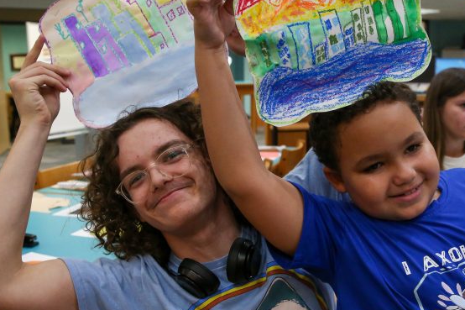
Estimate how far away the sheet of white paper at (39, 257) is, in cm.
192.6
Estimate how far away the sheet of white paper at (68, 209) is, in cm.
264.0
